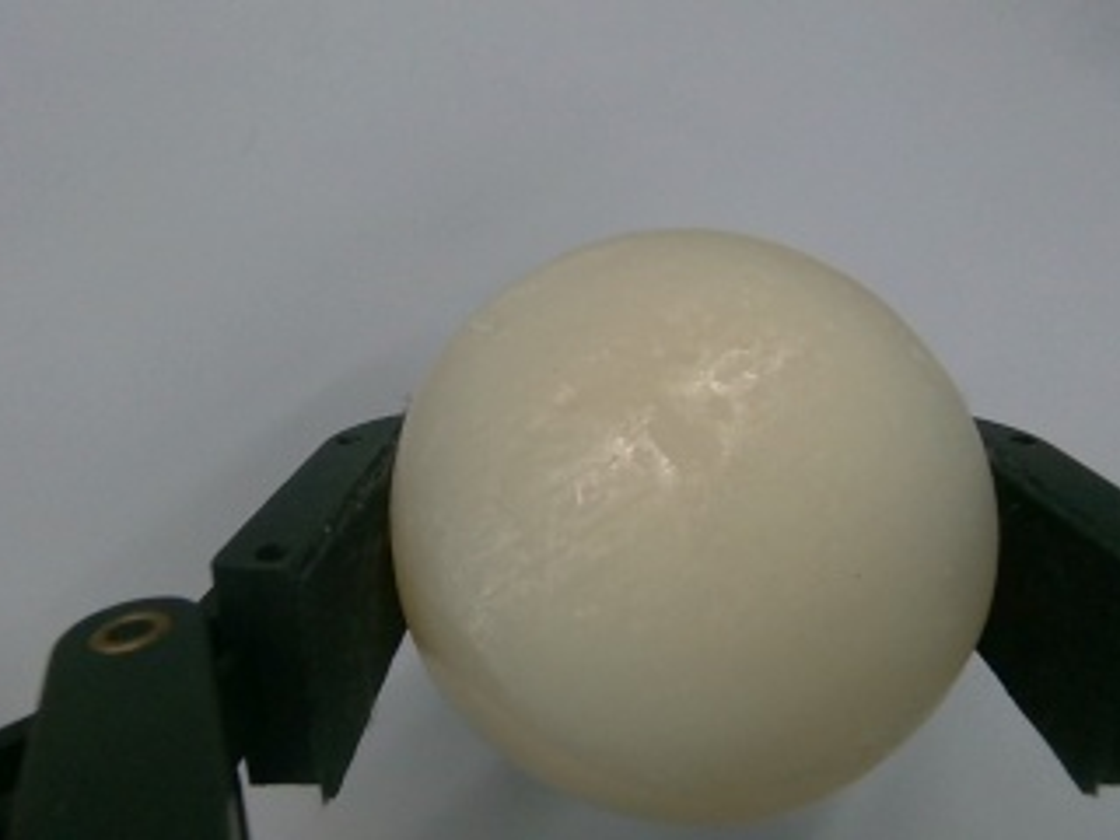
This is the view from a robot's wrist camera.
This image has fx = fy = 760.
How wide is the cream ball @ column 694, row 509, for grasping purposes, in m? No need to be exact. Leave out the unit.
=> 0.06
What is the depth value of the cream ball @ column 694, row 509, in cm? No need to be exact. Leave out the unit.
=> 7
